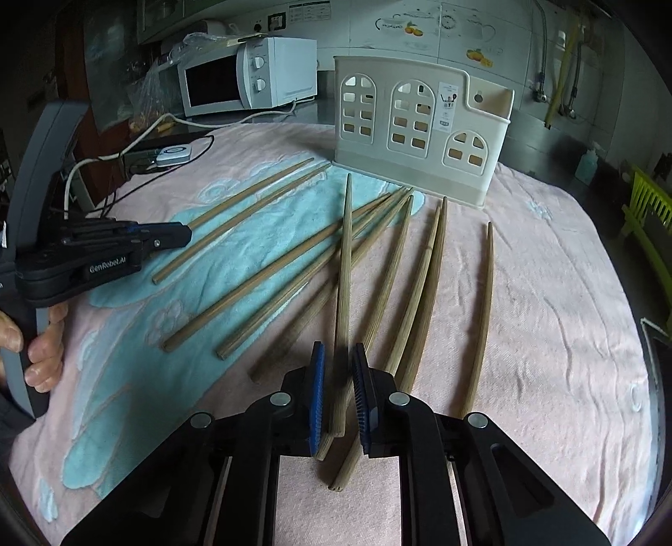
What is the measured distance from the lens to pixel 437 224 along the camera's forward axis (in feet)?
0.701

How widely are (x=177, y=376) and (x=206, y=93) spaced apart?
0.952m

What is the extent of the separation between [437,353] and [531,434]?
8.3 centimetres

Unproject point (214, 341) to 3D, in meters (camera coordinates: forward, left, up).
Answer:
(0.142, 0.073, -0.034)

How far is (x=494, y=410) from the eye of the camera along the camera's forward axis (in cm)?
11.2

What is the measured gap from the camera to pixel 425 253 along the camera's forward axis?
0.187 meters

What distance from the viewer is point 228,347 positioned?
13.8 cm

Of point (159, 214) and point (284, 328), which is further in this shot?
point (159, 214)

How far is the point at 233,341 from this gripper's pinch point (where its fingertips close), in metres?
0.062

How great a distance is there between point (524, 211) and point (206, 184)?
404 mm

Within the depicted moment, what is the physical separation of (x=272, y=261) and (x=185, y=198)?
0.168 meters

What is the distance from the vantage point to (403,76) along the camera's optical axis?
0.596 feet

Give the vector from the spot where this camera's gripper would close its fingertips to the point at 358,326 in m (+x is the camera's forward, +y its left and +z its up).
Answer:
(0.021, -0.012, 0.013)

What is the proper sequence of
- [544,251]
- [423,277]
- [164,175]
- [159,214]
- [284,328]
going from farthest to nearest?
1. [164,175]
2. [159,214]
3. [544,251]
4. [423,277]
5. [284,328]

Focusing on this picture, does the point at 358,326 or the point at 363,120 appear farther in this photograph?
the point at 363,120

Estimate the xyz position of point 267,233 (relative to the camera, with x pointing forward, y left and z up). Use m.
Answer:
(0.207, 0.056, 0.043)

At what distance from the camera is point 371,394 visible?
78 millimetres

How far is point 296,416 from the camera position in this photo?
0.071m

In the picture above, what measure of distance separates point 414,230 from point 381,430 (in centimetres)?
18.1

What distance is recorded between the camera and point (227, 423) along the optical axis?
6.7 cm

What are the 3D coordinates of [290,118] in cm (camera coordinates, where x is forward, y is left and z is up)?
(53.0, 10.8, 40.7)

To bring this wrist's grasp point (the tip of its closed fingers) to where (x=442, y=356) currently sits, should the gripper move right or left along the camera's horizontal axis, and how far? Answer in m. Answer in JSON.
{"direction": "right", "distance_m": 0.061}

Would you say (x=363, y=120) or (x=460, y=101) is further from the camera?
(x=363, y=120)

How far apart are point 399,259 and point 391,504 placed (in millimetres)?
157

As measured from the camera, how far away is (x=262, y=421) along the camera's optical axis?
0.064 metres

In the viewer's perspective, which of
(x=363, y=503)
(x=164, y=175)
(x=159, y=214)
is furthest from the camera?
(x=164, y=175)

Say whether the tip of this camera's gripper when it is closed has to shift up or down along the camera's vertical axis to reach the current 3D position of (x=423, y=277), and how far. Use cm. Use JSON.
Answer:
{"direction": "up", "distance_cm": 4.2}
